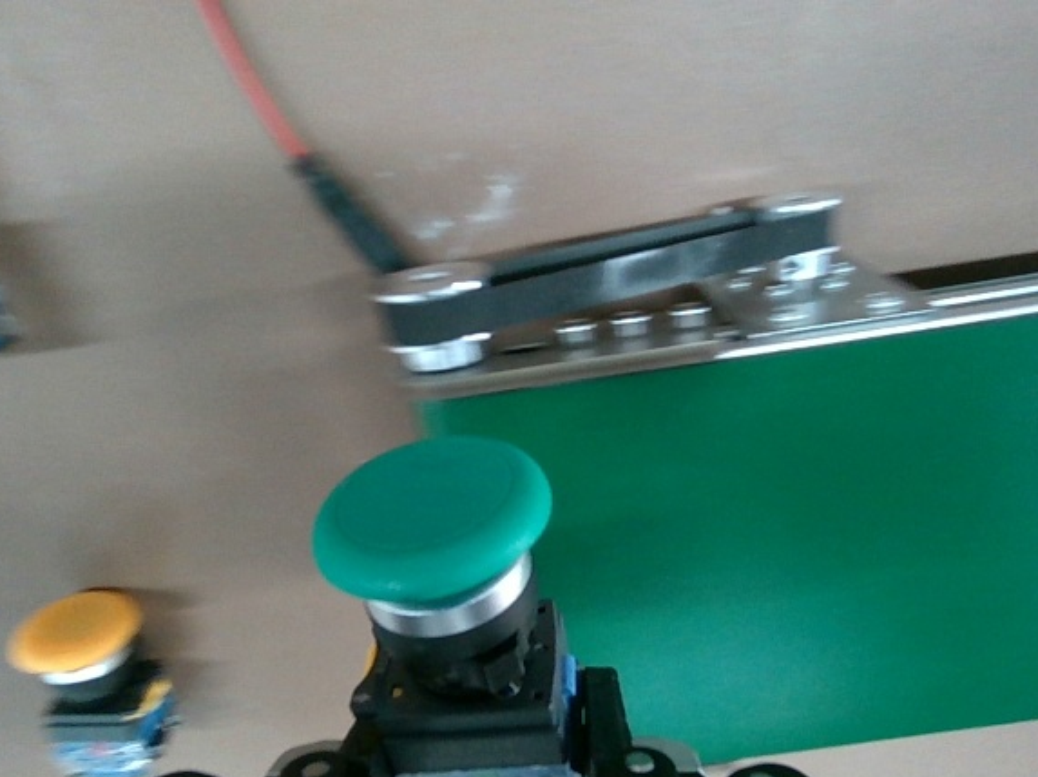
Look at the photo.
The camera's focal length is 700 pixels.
Input: Depth estimate for the green-capped button at (x=435, y=515), please. (Unit: mm)
Output: 113 mm
Input: Can I get the width of the green-capped button at (x=435, y=515)? (Unit: mm)
Output: 39 mm
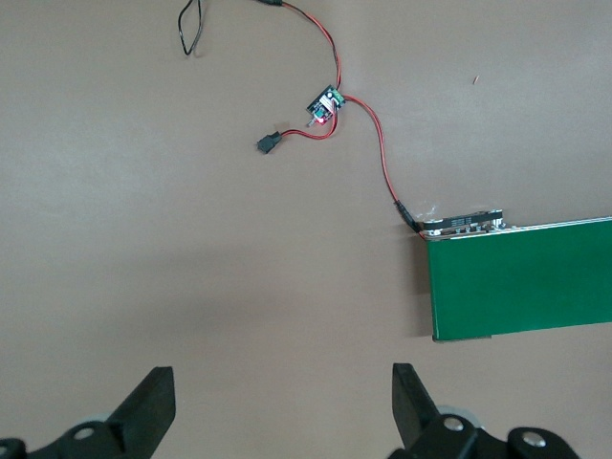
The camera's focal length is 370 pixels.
Input: Depth estimate for the small circuit board at (x=323, y=107), please. (Unit: mm)
Output: 549 mm
Input: Can I get the width of the small circuit board at (x=323, y=107)? (Unit: mm)
Output: 35 mm
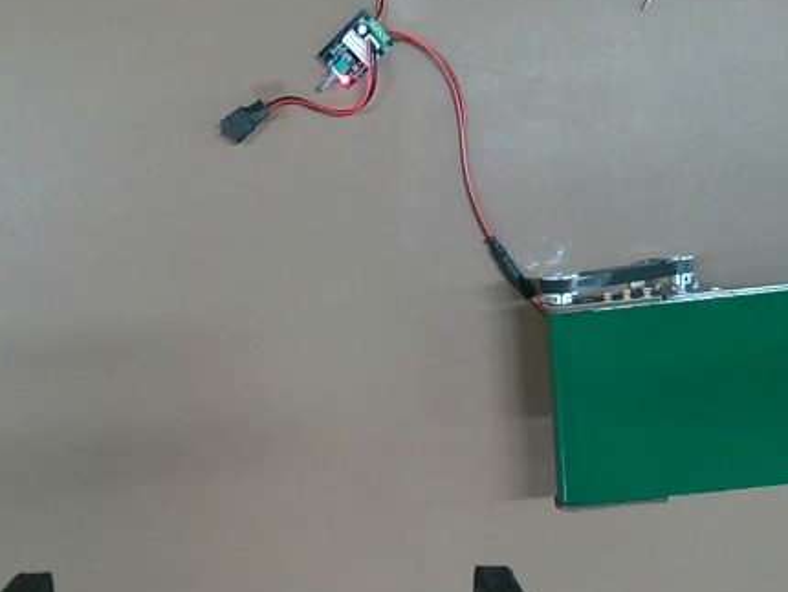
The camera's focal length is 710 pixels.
Input: Depth estimate for the small circuit board at (x=347, y=57), please. (Unit: mm)
Output: 542 mm
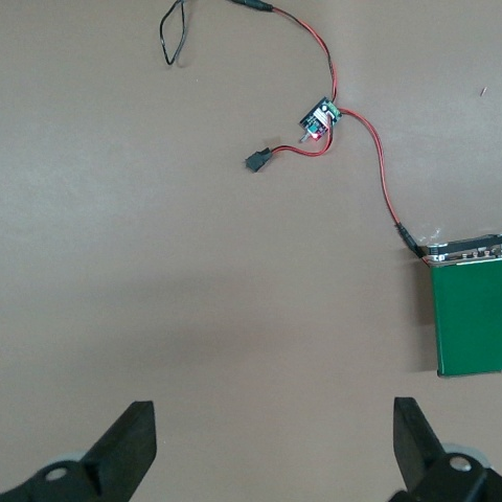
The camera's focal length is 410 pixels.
Input: Depth estimate for the small circuit board at (x=325, y=114), please. (Unit: mm)
Output: 549 mm
